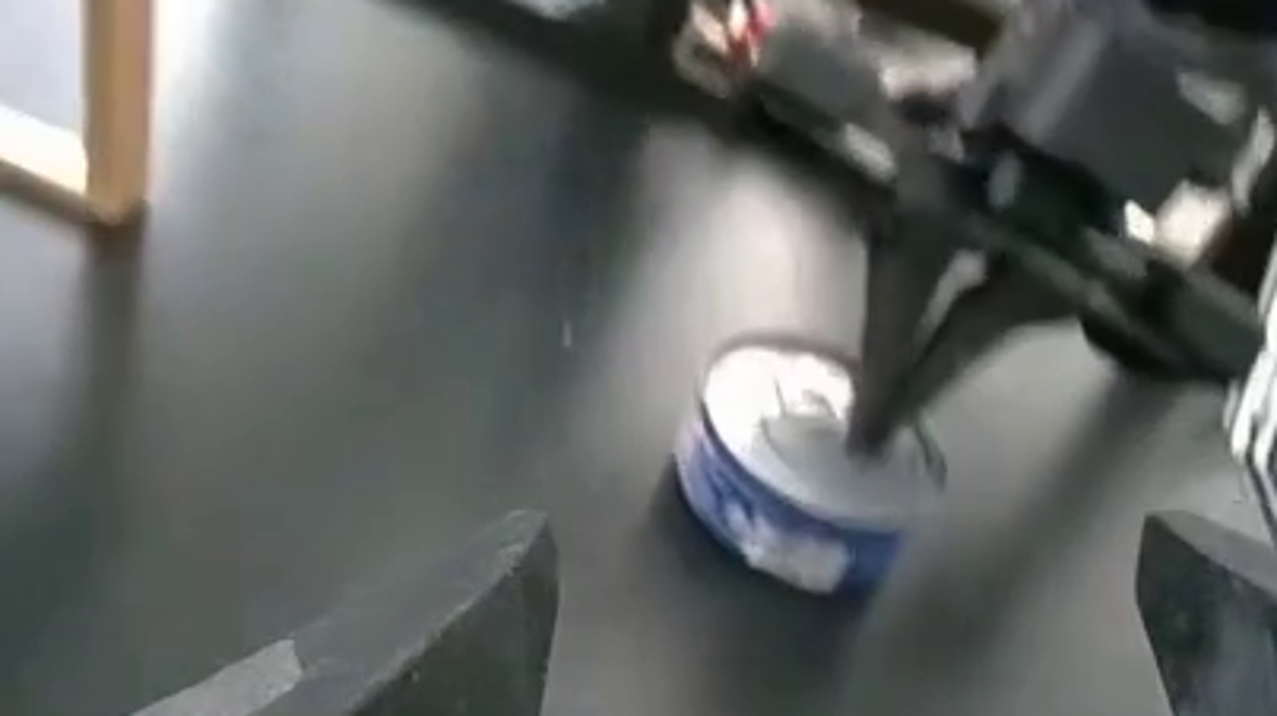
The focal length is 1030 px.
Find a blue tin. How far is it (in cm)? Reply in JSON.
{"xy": [803, 467], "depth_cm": 30.9}
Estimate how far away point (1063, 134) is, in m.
0.27
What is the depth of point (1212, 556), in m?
0.09
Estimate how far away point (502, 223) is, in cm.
41.0
